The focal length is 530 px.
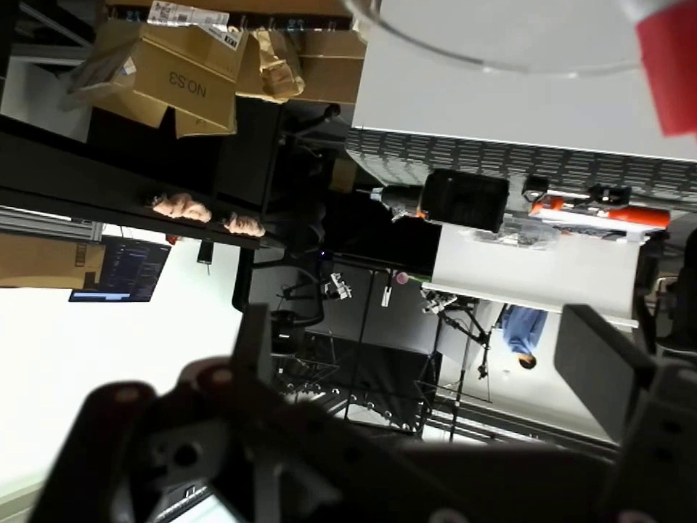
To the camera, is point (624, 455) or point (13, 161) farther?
point (13, 161)

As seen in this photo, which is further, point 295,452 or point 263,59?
point 263,59

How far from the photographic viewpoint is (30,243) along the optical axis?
1.568 meters

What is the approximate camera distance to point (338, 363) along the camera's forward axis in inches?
176.94

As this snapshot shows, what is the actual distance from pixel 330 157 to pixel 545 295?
9.479 feet

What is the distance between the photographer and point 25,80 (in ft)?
7.010

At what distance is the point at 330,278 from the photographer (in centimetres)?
333.6

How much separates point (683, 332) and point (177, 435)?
6.521 feet

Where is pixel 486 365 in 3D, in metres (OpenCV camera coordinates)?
(1.031, 0.783, 4.087)

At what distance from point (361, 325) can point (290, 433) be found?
4.298 m

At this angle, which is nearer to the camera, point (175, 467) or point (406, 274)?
point (175, 467)

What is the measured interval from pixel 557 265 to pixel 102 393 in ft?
3.647

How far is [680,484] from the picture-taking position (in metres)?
0.082

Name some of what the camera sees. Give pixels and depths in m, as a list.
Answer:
- brown box (169, 75): 0.965 m

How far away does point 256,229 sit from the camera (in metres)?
1.701

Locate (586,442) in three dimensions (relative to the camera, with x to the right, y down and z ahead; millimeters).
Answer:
(1687, 1294, 3935)

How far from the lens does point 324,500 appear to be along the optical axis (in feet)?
0.266

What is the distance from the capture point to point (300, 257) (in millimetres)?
2721
